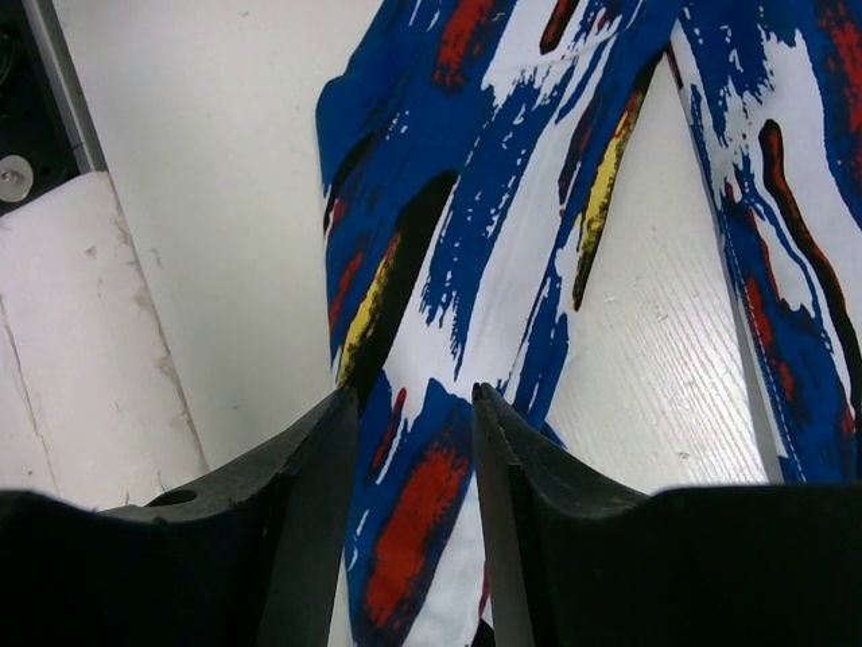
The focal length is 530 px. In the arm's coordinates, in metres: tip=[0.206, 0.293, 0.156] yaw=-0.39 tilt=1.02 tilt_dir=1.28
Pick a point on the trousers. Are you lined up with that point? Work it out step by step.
Trousers: at (477, 120)
Where the gripper would land if lowered straight down: (462, 397)
Error right in the image ~ 0.011 m
Error up in the image ~ 0.144 m
Image right, in the arm's axes = (cos(yaw), sin(yaw)) = (cos(-0.39), sin(-0.39)) = (0.925, -0.380)
Image up, in the arm's axes = (-sin(yaw), cos(yaw)) = (0.380, 0.925)
Move = error right * image right + error up * image up = 0.011 * (0.925, -0.380) + 0.144 * (0.380, 0.925) = (0.065, 0.129) m
New position = tip + move = (0.206, 0.293) + (0.065, 0.129) = (0.271, 0.422) m
Length of the move = sqrt(0.065**2 + 0.129**2) = 0.144 m
Lined up (within 0.02 m)? 0.144 >= 0.02, so no
